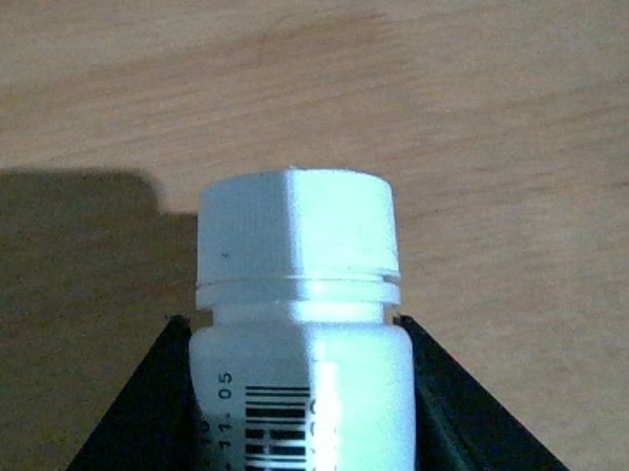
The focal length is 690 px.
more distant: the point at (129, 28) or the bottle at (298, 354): The point at (129, 28).
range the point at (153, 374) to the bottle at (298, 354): 0.02 m.
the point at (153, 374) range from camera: 0.08 m.
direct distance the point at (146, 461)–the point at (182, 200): 0.10 m.
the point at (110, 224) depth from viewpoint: 0.16 m.
